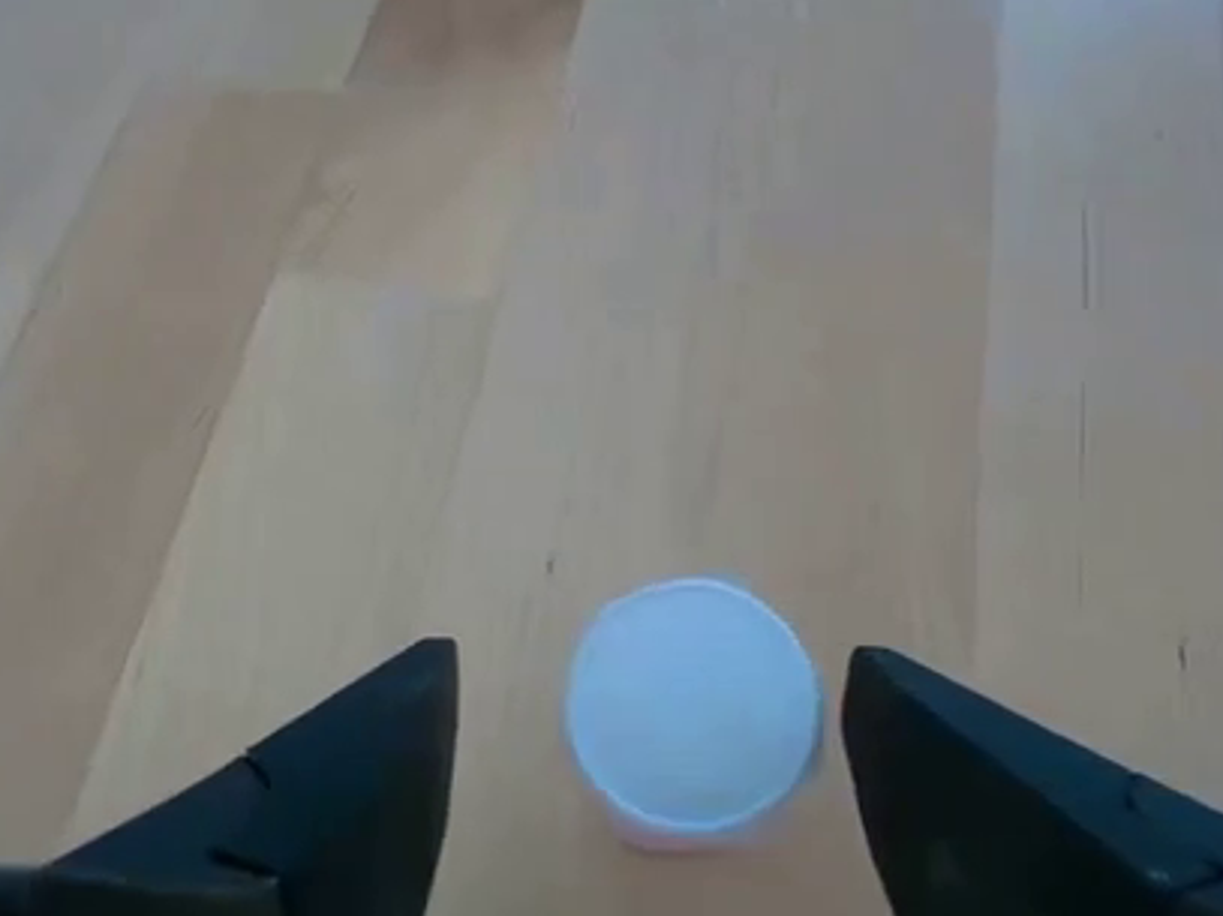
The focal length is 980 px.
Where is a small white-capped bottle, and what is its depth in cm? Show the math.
Pixel: (695, 713)
Opposite edges: (566, 713), (821, 713)
Size in pixels = 821 - 566 = 255 px
True size ≈ 2.6 cm
Distance from the camera = focal length · true size / size in pixels = 980 · 2.6 / 255 = 10.0 cm
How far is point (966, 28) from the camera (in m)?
0.214
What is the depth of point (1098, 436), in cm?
17.5
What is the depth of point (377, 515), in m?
0.177
